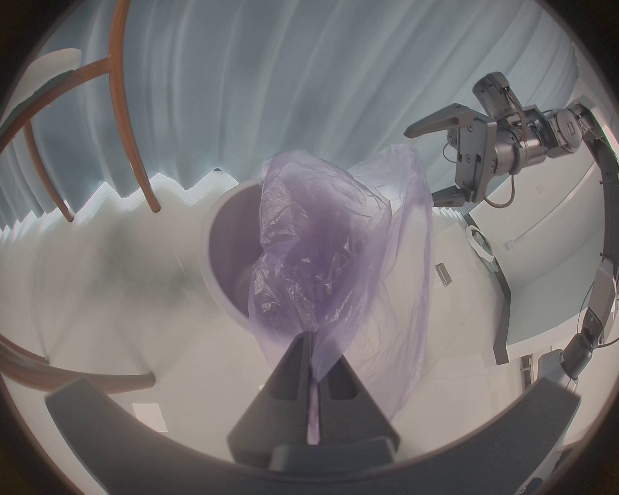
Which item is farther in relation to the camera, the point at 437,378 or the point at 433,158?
the point at 433,158

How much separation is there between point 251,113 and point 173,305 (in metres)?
0.482

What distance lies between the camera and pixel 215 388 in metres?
0.249

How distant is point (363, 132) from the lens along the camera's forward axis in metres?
0.503

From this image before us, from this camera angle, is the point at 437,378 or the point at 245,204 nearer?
the point at 245,204

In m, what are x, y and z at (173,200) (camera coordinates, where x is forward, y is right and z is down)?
(0.426, -0.425, -0.150)

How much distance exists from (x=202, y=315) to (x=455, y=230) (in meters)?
1.816

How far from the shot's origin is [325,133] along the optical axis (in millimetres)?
416

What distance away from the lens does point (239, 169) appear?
459 mm

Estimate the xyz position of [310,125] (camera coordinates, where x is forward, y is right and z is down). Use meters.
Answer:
(0.424, 0.005, -0.364)

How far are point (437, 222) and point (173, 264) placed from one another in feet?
4.970

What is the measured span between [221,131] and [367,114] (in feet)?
1.547

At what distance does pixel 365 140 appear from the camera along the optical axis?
1.705ft

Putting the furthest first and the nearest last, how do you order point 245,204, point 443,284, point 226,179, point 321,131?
point 443,284, point 226,179, point 321,131, point 245,204

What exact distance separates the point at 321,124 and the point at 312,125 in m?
0.032

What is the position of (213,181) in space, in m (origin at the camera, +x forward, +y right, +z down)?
(0.519, -0.339, -0.237)

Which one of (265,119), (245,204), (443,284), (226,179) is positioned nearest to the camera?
(245,204)

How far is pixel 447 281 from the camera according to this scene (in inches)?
28.47

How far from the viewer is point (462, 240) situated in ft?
3.878

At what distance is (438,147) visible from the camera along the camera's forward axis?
0.577 metres

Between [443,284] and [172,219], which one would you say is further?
[443,284]

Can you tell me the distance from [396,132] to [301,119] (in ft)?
1.227

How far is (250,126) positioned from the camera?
13.71 inches
